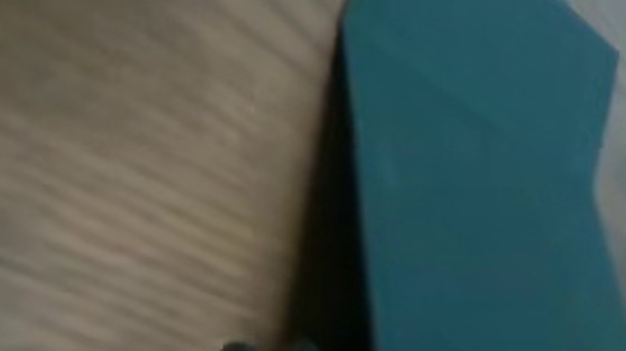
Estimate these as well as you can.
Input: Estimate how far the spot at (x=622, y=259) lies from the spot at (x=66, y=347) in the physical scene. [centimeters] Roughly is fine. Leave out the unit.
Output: 34
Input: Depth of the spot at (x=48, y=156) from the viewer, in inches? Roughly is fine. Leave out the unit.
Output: 7
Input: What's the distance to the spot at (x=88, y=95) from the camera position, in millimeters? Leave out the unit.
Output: 196
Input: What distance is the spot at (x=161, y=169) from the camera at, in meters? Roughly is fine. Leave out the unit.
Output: 0.21
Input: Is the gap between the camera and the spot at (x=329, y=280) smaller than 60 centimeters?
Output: Yep
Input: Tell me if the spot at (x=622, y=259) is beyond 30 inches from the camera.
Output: Nope
